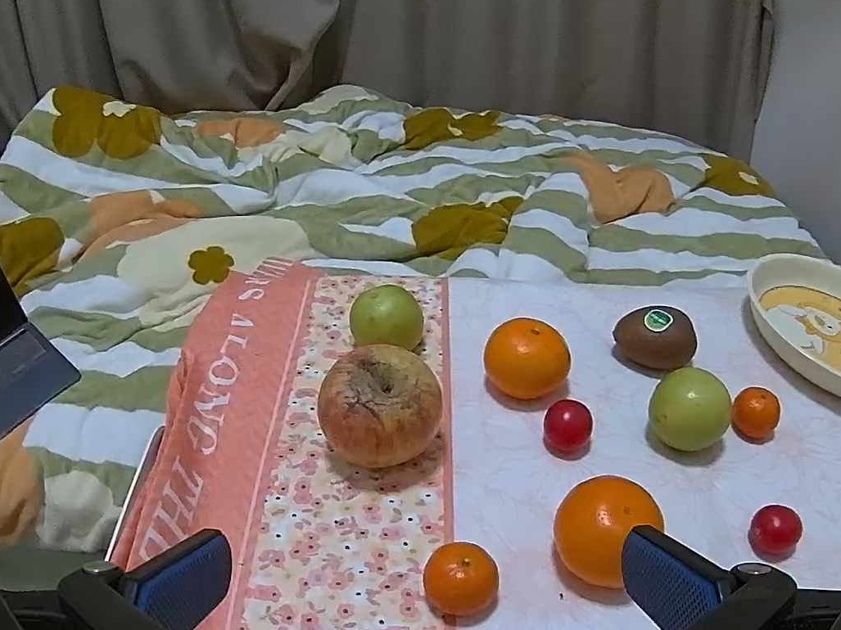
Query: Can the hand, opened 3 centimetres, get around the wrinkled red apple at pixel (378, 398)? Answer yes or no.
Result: No.
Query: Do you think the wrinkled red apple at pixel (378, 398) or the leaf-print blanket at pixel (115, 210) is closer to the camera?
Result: The wrinkled red apple.
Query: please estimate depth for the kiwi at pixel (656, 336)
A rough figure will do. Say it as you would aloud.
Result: Forty-one centimetres.
